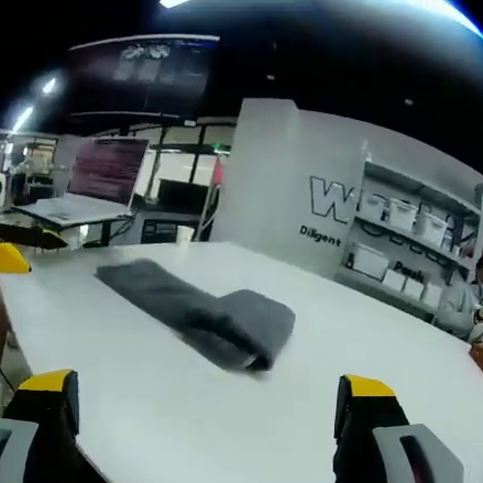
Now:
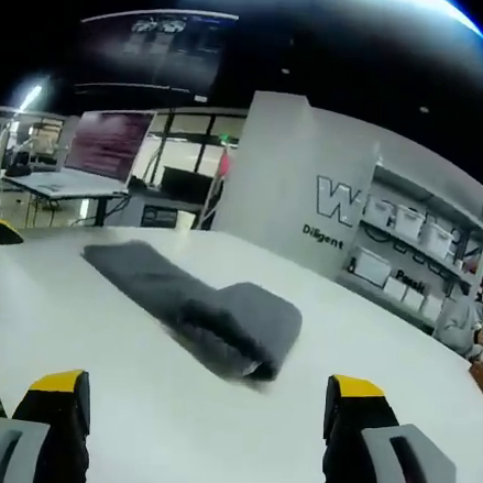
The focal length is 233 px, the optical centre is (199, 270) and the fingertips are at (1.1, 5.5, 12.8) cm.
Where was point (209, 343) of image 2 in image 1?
[213, 343]
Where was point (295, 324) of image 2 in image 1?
[289, 321]
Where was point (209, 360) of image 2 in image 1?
[213, 357]
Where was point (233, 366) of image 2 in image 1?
[234, 360]
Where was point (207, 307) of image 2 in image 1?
[210, 313]
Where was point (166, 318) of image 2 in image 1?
[174, 325]
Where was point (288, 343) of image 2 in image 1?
[283, 338]
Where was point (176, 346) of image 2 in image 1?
[184, 348]
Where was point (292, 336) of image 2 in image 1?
[286, 332]
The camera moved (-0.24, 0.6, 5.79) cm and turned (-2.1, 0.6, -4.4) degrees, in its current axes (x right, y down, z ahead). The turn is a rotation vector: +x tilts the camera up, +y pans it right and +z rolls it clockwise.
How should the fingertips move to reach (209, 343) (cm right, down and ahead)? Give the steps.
Same point in image 1: (213, 343)
Lens distortion: small
Without the rotation = (213, 343) rotated by (2.1, -0.6, 4.4) degrees = (205, 334)
Disparity in y = 334 - 343 = -9 px, too small to triangulate
Estimated depth ≈ 26.9 cm
Right of the camera ≈ 1.2 cm
Down from the camera ≈ 8.8 cm
From the fingertips = (right, down, depth) - fingertips = (1.2, 8.8, 26.9) - (1.1, 5.5, 12.8) = (0.1, 3.3, 14.1) cm
Is that point where the fingertips would close? no
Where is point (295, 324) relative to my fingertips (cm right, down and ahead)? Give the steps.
Same point in image 1: (289, 321)
Lens distortion: too large to triangulate
Estimated depth ≈ 33.9 cm
Right of the camera ≈ 15.1 cm
Down from the camera ≈ 8.4 cm
From the fingertips = (right, down, depth) - fingertips = (15.1, 8.4, 33.9) - (1.1, 5.5, 12.8) = (14.0, 2.9, 21.1) cm
Is that point where the fingertips would close? no
